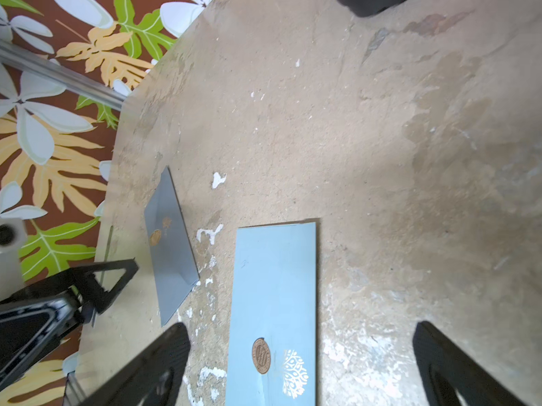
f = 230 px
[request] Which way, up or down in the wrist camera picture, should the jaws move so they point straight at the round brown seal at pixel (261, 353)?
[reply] down
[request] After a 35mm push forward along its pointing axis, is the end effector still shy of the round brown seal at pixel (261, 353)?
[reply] Yes
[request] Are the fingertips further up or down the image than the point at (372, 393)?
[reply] Up
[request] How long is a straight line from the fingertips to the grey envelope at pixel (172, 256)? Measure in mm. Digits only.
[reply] 318
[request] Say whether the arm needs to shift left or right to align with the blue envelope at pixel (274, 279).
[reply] left
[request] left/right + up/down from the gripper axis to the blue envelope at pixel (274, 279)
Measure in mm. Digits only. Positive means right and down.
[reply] -24, 66
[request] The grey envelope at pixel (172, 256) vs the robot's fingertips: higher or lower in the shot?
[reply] Higher
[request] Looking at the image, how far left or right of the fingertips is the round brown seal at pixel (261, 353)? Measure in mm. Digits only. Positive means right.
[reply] -36
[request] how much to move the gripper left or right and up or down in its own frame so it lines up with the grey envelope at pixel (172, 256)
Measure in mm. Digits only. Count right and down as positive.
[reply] -195, 134
